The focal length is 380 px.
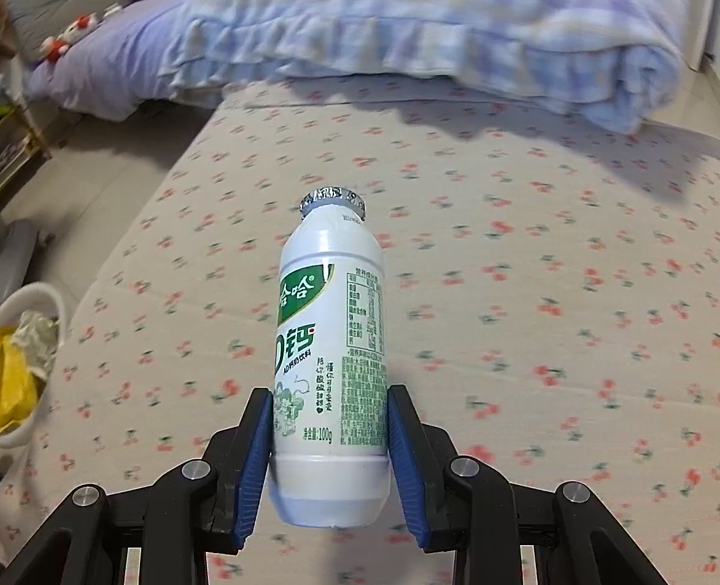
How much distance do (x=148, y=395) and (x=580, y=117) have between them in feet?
1.477

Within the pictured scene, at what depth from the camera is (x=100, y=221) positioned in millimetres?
828

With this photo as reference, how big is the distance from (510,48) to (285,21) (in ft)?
0.809

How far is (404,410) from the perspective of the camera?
100 millimetres

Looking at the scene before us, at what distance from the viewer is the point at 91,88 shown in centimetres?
79.8

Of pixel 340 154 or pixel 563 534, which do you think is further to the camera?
pixel 340 154

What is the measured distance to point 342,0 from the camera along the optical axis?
30.1cm

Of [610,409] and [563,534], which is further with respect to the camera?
[610,409]

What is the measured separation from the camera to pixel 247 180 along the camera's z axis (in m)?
0.319

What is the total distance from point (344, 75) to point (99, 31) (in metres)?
1.064

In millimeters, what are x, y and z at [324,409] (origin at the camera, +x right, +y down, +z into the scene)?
(-9, 32, 100)

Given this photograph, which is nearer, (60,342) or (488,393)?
(488,393)

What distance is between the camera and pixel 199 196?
0.319m

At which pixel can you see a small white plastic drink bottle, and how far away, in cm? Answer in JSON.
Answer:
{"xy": [331, 362], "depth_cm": 10.5}

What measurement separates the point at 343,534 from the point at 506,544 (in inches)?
5.67

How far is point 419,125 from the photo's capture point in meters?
0.329

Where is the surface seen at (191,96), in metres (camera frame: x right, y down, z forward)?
(-0.277, -0.336, 0.533)

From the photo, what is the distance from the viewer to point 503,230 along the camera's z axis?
256 millimetres
